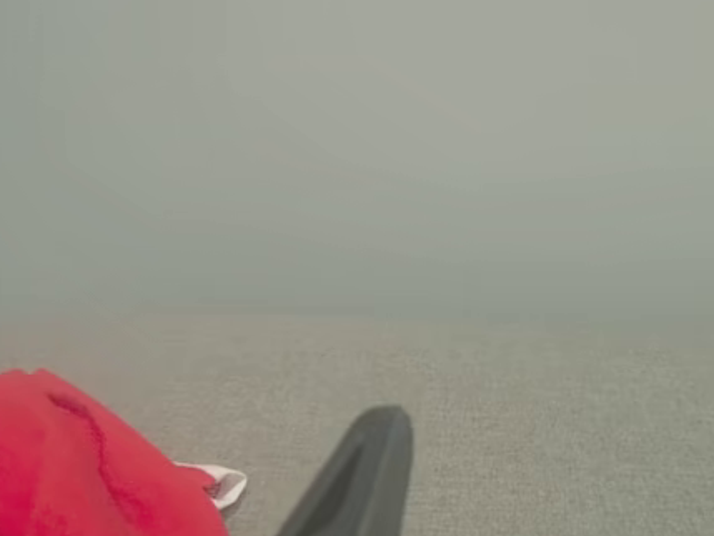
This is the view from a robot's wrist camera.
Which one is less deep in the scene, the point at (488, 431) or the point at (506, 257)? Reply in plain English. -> Closer: the point at (488, 431)
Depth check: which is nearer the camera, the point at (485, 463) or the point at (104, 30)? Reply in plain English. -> The point at (485, 463) is the nearer one.
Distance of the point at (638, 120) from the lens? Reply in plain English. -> It's 66.8 centimeters away.
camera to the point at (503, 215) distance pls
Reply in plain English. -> 71.6 centimeters, roughly.
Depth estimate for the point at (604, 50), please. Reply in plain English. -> Around 65.6 centimeters.
